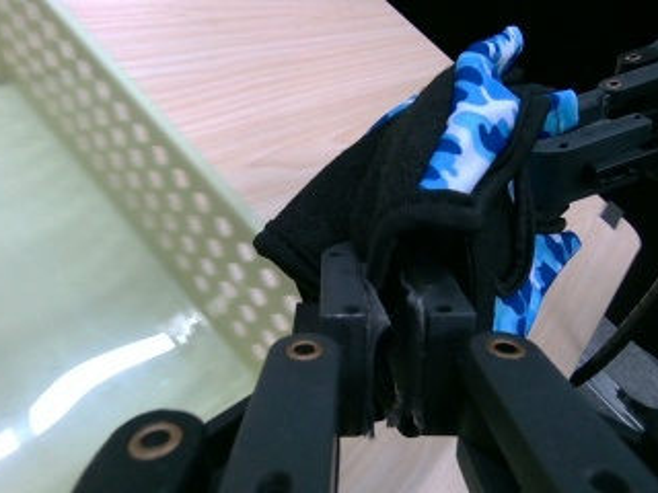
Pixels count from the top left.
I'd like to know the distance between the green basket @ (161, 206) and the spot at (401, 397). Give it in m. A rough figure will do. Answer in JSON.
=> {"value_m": 0.17}
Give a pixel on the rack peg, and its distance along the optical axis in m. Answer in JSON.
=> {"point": null, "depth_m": null}
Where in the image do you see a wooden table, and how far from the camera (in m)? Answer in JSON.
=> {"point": [297, 93], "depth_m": 0.39}
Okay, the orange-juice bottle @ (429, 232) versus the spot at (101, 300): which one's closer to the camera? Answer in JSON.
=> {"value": null}
